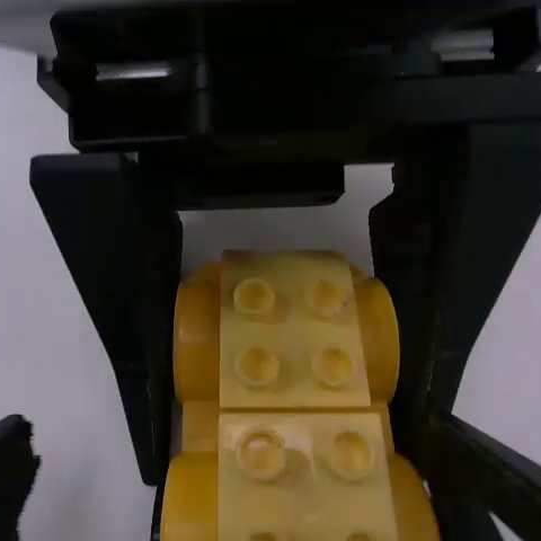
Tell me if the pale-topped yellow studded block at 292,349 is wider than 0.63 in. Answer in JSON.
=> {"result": true}
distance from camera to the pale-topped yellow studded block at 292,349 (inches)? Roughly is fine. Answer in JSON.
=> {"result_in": 4}
